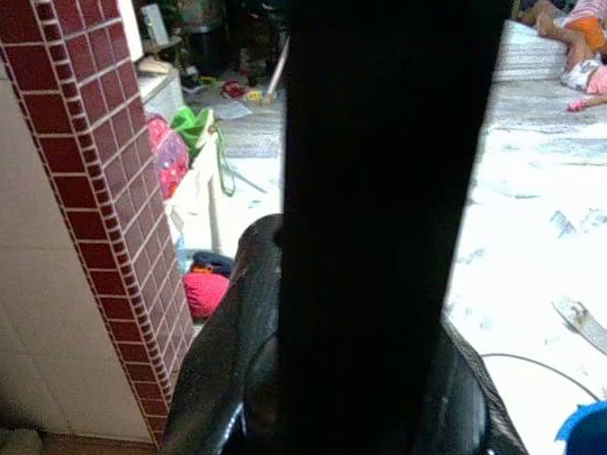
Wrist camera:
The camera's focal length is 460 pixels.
the point at (498, 336) distance from viewpoint = 1.059 m
the point at (45, 112) z distance from camera = 0.515 m
farther one between the point at (527, 330) and the point at (153, 327) = the point at (527, 330)
camera range to the point at (198, 188) = 1.042 m
viewer distance to the point at (53, 434) = 0.896 m
the point at (498, 336) to the point at (527, 330) dist = 0.071 m
the point at (30, 388) ↔ the point at (153, 327) distance = 0.332 m
